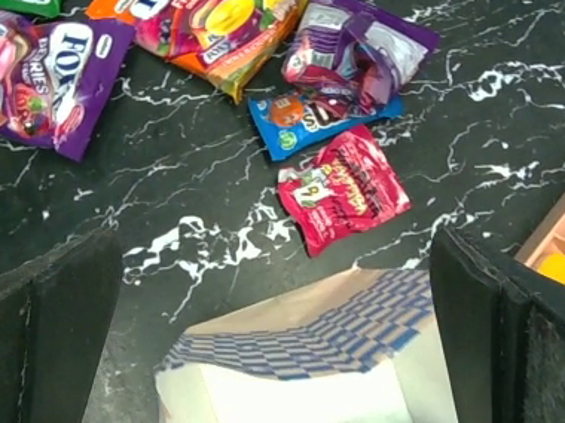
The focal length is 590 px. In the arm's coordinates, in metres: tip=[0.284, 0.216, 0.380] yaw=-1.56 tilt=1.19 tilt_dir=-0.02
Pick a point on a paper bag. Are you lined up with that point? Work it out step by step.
Paper bag: pixel (283, 376)
Going straight down, the gripper lands at: (251, 317)
Gap right in the picture ≈ 0.008 m
Gap up in the picture ≈ -0.036 m
Picture right, in the arm's axes = (cos(yaw), sin(yaw)) = (cos(-1.56), sin(-1.56)) = (0.011, -1.000)
Picture up, in the arm's axes = (-sin(yaw), cos(yaw)) = (1.000, 0.011)
Move = gap right × picture right + gap up × picture up = 0.008 × (0.011, -1.000) + (-0.036) × (1.000, 0.011) = (-0.036, -0.008) m
Target = tip + move = (0.284, 0.216) + (-0.036, -0.008) = (0.248, 0.208) m
Length of the move = √((-0.036)² + (-0.008)²) = 0.037 m
Lined up (within 0.02 m)? 0.037 ≥ 0.02, so no
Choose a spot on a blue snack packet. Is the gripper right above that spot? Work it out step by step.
Blue snack packet: pixel (293, 122)
Going straight down, the gripper lands at: (251, 317)
Gap right in the picture ≈ 0.033 m
Gap up in the picture ≈ 0.170 m
Picture right, in the arm's axes = (cos(yaw), sin(yaw)) = (cos(-1.56), sin(-1.56)) = (0.011, -1.000)
Picture up, in the arm's axes = (-sin(yaw), cos(yaw)) = (1.000, 0.011)
Move = gap right × picture right + gap up × picture up = 0.033 × (0.011, -1.000) + 0.170 × (1.000, 0.011) = (0.170, -0.031) m
Target = tip + move = (0.284, 0.216) + (0.170, -0.031) = (0.454, 0.185) m
Length of the move = √(0.170² + (-0.031)²) = 0.173 m
Lined up (within 0.02 m)? 0.173 ≥ 0.02, so no
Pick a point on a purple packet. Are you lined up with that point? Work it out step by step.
Purple packet: pixel (26, 82)
Going straight down, the gripper lands at: (251, 317)
Gap right in the picture ≈ -0.195 m
Gap up in the picture ≈ 0.192 m
Picture right, in the arm's axes = (cos(yaw), sin(yaw)) = (cos(-1.56), sin(-1.56)) = (0.011, -1.000)
Picture up, in the arm's axes = (-sin(yaw), cos(yaw)) = (1.000, 0.011)
Move = gap right × picture right + gap up × picture up = -0.195 × (0.011, -1.000) + 0.192 × (1.000, 0.011) = (0.190, 0.197) m
Target = tip + move = (0.284, 0.216) + (0.190, 0.197) = (0.474, 0.413) m
Length of the move = √(0.190² + 0.197²) = 0.274 m
Lined up (within 0.02 m)? 0.274 ≥ 0.02, so no
